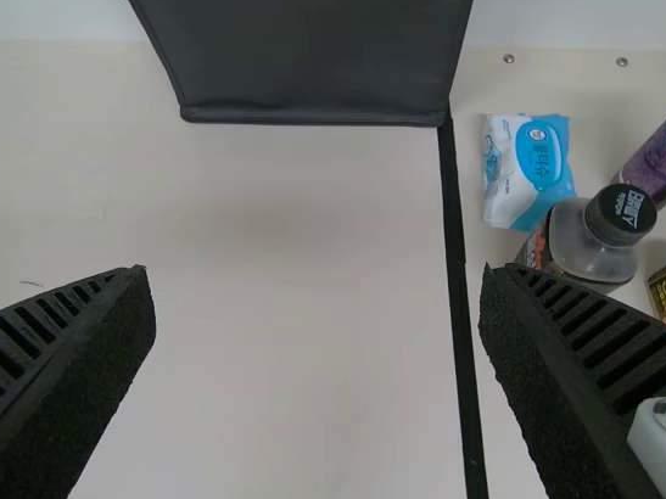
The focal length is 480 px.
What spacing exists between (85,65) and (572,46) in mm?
611

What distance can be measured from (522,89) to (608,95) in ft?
0.34

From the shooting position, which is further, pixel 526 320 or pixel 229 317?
pixel 229 317

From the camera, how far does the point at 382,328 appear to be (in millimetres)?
445

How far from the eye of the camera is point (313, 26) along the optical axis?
0.43m

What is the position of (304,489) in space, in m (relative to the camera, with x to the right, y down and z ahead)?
(-0.023, 0.196, 0.389)

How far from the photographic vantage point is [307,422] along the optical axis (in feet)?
1.35

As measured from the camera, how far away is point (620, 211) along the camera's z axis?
30.2 cm

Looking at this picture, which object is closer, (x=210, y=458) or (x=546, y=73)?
(x=210, y=458)

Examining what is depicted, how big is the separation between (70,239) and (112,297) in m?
0.45

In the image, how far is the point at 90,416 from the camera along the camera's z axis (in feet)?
0.28

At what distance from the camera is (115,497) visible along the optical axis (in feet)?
1.28

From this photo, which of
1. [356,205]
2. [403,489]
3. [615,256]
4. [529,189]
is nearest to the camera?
[615,256]

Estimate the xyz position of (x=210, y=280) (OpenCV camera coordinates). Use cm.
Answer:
(-11.9, 3.0, 46.9)

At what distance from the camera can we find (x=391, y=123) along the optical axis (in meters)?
0.54

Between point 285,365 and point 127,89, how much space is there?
15.16 inches

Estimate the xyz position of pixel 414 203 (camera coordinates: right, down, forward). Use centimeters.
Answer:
(8.6, -4.8, 50.0)

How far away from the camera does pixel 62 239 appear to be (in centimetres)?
49.2

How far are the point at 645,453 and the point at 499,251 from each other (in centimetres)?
43.6

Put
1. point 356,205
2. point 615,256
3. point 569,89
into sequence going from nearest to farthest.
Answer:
point 615,256
point 356,205
point 569,89

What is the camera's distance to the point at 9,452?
6.5 centimetres

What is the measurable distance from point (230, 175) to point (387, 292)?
8.32 inches

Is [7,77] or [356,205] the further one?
[7,77]
